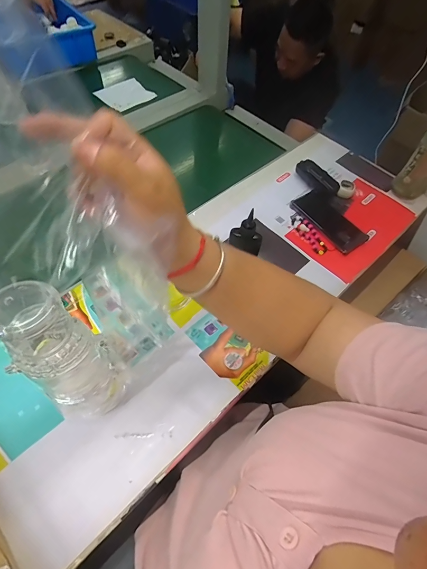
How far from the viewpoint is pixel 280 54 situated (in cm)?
122.4

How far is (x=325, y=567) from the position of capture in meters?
0.215

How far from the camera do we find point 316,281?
656 millimetres

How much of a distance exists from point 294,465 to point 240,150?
0.959m

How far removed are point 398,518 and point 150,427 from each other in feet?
1.097

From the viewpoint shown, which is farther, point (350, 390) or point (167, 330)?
point (167, 330)

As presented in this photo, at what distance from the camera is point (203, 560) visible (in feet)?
0.860

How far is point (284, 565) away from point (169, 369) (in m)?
0.313

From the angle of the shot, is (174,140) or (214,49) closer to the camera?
(214,49)

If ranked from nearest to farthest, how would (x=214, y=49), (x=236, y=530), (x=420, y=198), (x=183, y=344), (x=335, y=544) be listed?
(x=335, y=544), (x=236, y=530), (x=183, y=344), (x=420, y=198), (x=214, y=49)

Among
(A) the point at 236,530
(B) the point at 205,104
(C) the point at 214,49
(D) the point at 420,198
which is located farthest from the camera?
(B) the point at 205,104

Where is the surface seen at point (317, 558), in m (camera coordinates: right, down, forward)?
(0.072, 0.190, 0.221)

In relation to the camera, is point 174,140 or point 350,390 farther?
point 174,140

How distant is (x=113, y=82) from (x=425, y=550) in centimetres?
123.5

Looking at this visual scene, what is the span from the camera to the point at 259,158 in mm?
1000

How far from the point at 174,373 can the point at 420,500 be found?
357 millimetres

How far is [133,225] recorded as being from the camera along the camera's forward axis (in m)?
0.238

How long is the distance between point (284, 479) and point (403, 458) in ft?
0.313

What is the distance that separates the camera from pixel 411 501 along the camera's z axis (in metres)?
0.205

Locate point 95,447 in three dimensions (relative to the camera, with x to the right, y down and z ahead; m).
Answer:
(-0.162, 0.224, 0.439)

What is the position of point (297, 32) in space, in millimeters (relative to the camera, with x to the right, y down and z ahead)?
(285, -859, 1085)

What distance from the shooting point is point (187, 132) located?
1.106 metres

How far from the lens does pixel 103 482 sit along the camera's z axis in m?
0.420
